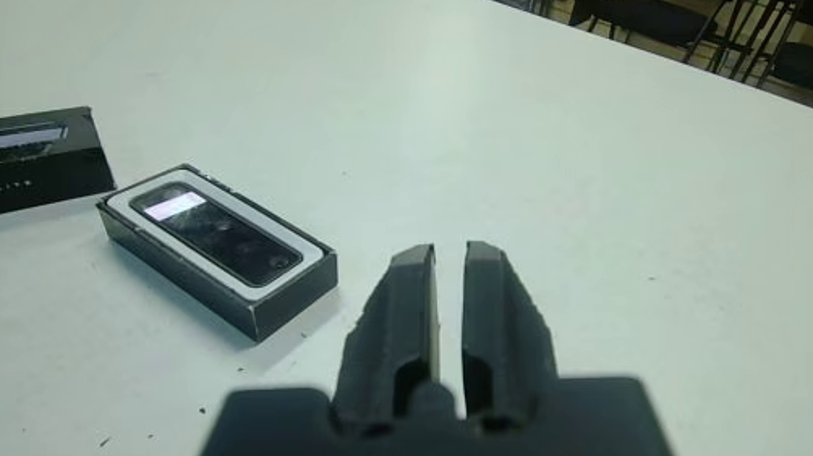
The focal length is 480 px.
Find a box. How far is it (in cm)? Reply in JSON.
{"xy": [177, 211], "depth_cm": 22.8}
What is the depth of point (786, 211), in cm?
34.9
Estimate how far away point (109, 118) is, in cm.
31.8
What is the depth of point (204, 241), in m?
0.216
